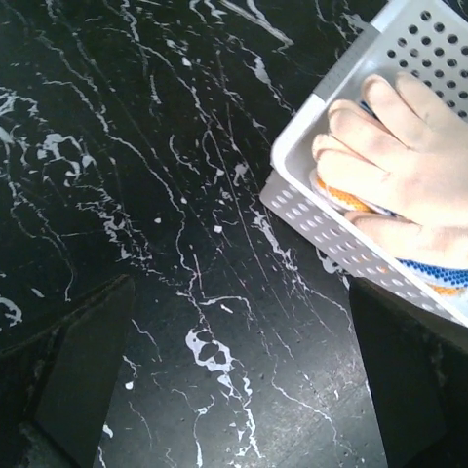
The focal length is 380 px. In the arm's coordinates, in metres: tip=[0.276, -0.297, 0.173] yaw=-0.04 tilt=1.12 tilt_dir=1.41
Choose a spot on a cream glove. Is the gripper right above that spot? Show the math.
Cream glove: pixel (436, 186)
Where the gripper would land: (195, 306)
Gap right in the picture ≈ 0.184 m
Gap up in the picture ≈ 0.094 m
Picture right, in the arm's axes = (cos(yaw), sin(yaw)) = (cos(-0.04), sin(-0.04)) = (0.999, -0.040)
Picture up, in the arm's axes = (-sin(yaw), cos(yaw)) = (0.040, 0.999)
Move = gap right * picture right + gap up * picture up = 0.184 * (0.999, -0.040) + 0.094 * (0.040, 0.999) = (0.188, 0.087) m
Target = tip + move = (0.276, -0.297) + (0.188, 0.087) = (0.464, -0.210) m
Length of the move = sqrt(0.188^2 + 0.087^2) = 0.207 m
Lined up (within 0.02 m)? 0.207 >= 0.02, so no
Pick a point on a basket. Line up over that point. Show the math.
Basket: pixel (465, 58)
Where the gripper would land: (195, 306)
Gap right in the picture ≈ 0.214 m
Gap up in the picture ≈ 0.206 m
Picture right, in the arm's axes = (cos(yaw), sin(yaw)) = (cos(-0.04), sin(-0.04)) = (0.999, -0.040)
Picture up, in the arm's axes = (-sin(yaw), cos(yaw)) = (0.040, 0.999)
Move = gap right * picture right + gap up * picture up = 0.214 * (0.999, -0.040) + 0.206 * (0.040, 0.999) = (0.222, 0.197) m
Target = tip + move = (0.276, -0.297) + (0.222, 0.197) = (0.498, -0.100) m
Length of the move = sqrt(0.222^2 + 0.197^2) = 0.297 m
Lined up already (within 0.02 m)? 0.297 >= 0.02, so no
